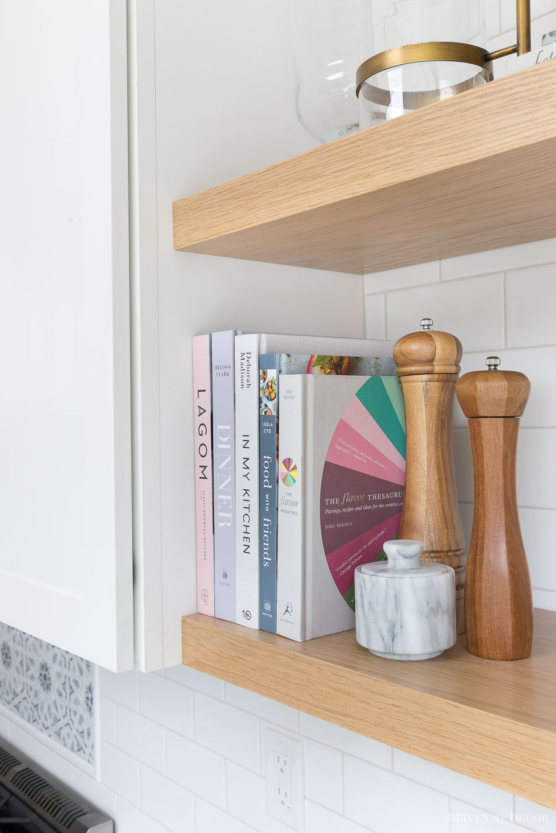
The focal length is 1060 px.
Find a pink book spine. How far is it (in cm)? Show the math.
Pixel: (202, 473)
Edges: (200, 335), (205, 613)
Size in pixels = sqrt((205 - 200)^2 + (613 - 335)^2) = 278 px
Actual size ≈ 27.1 cm
Depth = focal length * actual size / size in pixels = 1060 * 27.1 / 278 = 103.3 cm
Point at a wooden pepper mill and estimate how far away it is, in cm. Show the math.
Pixel: (431, 451)
Edges: (424, 318), (458, 630)
Size in pixels = sqrt((458 - 424)^2 + (630 - 318)^2) = 314 px
Actual size ≈ 28.1 cm
Depth = focal length * actual size / size in pixels = 1060 * 28.1 / 314 = 94.9 cm
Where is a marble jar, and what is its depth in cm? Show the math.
Pixel: (405, 605)
Edges: (394, 540), (414, 659)
Size in pixels = sqrt((414 - 394)^2 + (659 - 540)^2) = 121 px
Actual size ≈ 9.8 cm
Depth = focal length * actual size / size in pixels = 1060 * 9.8 / 121 = 85.9 cm
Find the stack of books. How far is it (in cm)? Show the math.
Pixel: (293, 475)
Edges: (283, 635), (305, 337)
Size in pixels = sqrt((305 - 283)^2 + (635 - 337)^2) = 299 px
Actual size ≈ 27.5 cm
Depth = focal length * actual size / size in pixels = 1060 * 27.5 / 299 = 97.5 cm
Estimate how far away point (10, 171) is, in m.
1.188
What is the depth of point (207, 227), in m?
0.996
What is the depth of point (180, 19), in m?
1.040
